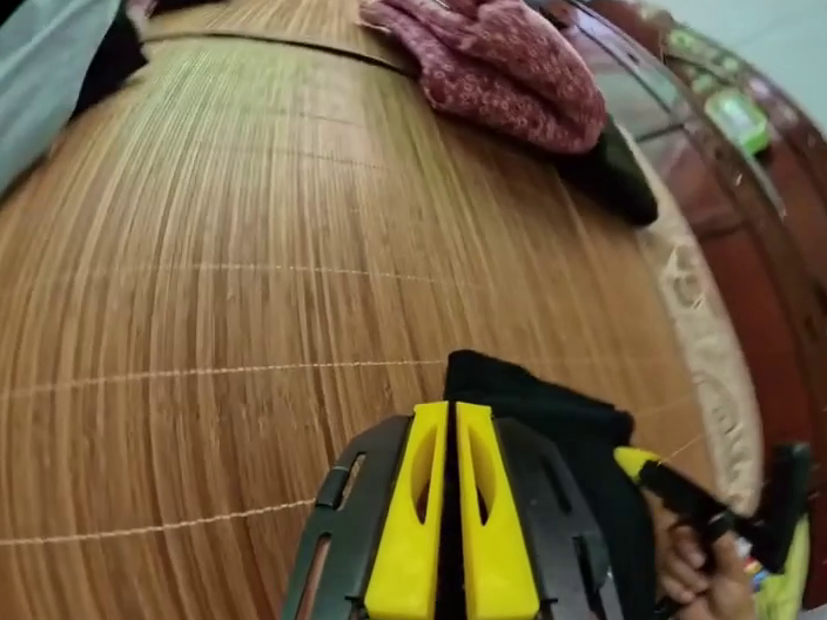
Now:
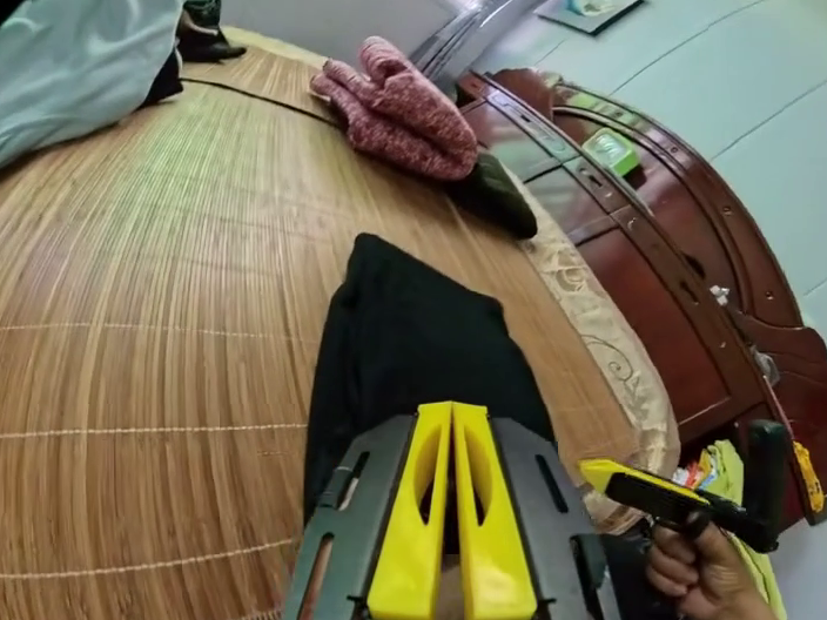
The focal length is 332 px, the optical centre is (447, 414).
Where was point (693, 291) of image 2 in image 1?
[815, 330]
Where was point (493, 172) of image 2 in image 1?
[613, 138]
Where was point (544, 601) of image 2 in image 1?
on the gripper
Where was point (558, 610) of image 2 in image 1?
on the gripper
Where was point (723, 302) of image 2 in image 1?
out of view
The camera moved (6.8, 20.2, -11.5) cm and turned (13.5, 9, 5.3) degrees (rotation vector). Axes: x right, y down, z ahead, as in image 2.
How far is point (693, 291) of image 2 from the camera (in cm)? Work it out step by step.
In image 1: (815, 330)
Lens distortion: too large to triangulate
Depth ≈ 73.9 cm
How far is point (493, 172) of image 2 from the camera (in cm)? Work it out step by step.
In image 1: (613, 138)
Lens distortion: too large to triangulate
Depth ≈ 77.4 cm
